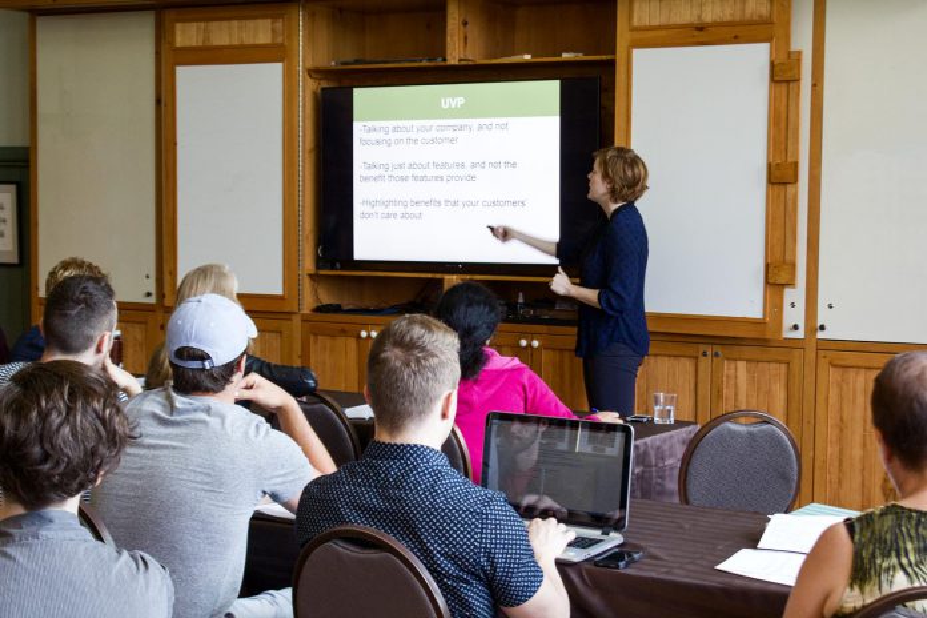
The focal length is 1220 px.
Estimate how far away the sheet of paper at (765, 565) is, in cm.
234.8
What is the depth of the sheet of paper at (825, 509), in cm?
281.6
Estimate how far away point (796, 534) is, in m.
2.55
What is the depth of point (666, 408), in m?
3.90
